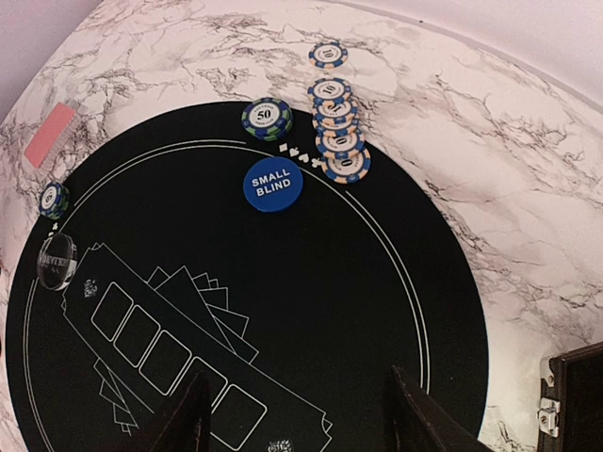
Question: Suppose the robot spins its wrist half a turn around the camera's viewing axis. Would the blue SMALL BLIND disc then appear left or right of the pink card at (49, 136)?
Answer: left

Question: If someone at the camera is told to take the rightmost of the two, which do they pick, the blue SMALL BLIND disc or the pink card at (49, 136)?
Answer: the blue SMALL BLIND disc

